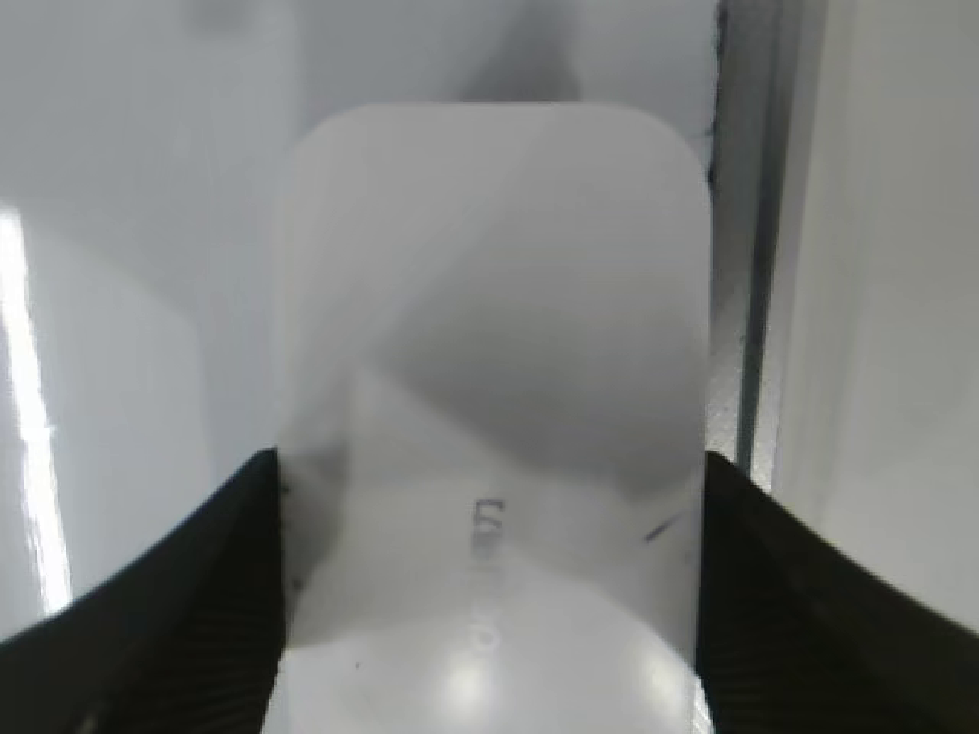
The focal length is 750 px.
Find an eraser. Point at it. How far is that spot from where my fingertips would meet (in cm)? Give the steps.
Where the fingertips would meet: at (485, 496), depth ≈ 12.1 cm
Eraser: at (499, 354), depth ≈ 10.2 cm
Ahead = object depth − fingertip depth = 10.2 − 12.1 = -1.9 cm
Right of the fingertips ≈ 0.2 cm
Down from the fingertips ≈ -2.3 cm
Distance = √(ahead² + right² + down²) = √((-1.9)² + 0.2² + (-2.3)²) = 3.0 cm
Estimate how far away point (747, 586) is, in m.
0.089
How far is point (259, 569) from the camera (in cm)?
9.6
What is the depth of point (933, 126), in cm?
15.1
